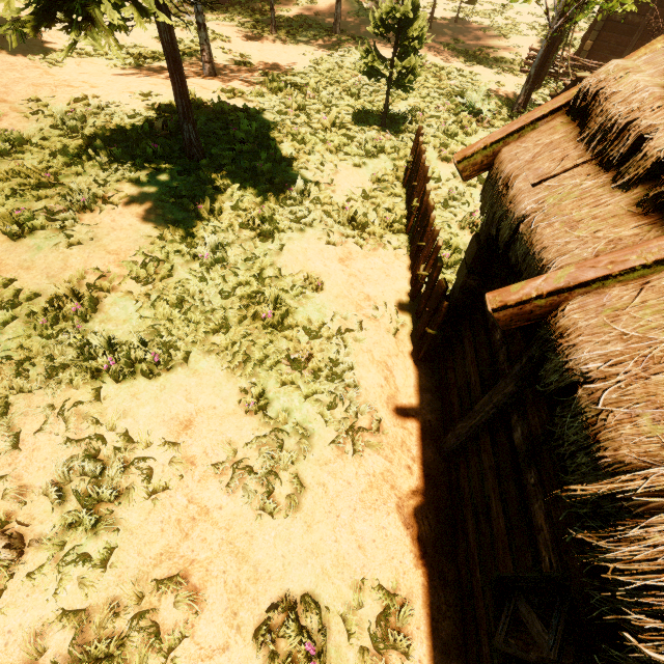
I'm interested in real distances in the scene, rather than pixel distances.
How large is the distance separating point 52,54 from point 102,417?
13783mm

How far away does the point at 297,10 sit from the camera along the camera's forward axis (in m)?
20.2

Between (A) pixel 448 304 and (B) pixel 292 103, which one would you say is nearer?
(A) pixel 448 304

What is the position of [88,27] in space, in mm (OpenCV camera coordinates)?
(-2702, -3382, 3688)

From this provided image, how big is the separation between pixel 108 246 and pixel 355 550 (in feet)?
20.1

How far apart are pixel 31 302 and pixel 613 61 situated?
732 cm

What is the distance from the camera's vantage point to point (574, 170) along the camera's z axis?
104 inches

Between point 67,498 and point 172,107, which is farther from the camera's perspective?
point 172,107

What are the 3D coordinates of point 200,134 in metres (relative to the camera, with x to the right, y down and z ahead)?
(-3.14, -4.73, 7.95)

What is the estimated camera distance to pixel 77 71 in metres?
10.5

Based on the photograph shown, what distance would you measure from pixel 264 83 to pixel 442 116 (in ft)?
21.1

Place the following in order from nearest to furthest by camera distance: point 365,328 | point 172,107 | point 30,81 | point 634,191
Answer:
1. point 634,191
2. point 365,328
3. point 172,107
4. point 30,81

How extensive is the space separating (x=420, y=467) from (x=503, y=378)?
2.15 meters

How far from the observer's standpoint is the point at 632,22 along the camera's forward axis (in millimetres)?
15203

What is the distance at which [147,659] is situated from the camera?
307 cm

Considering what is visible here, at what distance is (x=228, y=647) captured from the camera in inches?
128

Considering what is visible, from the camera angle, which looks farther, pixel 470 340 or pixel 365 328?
pixel 365 328

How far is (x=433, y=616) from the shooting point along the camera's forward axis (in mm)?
3859

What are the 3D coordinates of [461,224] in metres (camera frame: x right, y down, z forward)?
(3.09, -2.56, 7.93)

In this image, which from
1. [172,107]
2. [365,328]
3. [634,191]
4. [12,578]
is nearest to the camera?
[634,191]

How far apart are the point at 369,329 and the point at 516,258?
3220 millimetres

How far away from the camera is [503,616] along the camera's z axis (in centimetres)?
298

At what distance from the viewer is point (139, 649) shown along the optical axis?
3080mm
